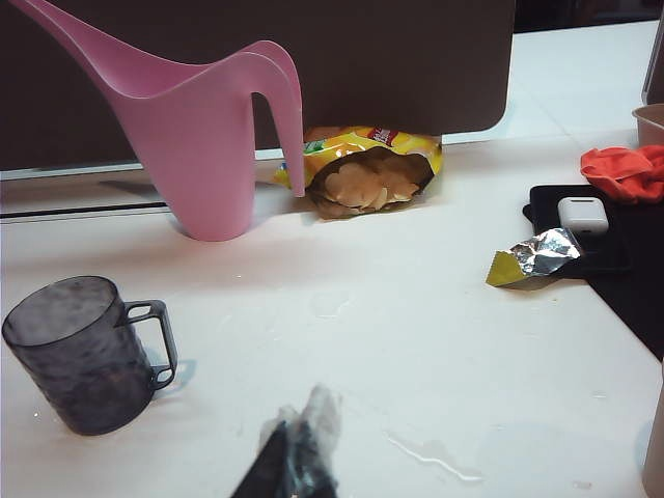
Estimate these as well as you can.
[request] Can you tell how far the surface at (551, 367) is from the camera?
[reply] 366 millimeters.
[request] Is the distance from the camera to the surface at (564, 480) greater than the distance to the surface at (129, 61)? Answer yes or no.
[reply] No.
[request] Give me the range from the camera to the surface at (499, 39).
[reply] 648 millimeters.
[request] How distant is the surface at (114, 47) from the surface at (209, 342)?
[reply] 347 millimeters.
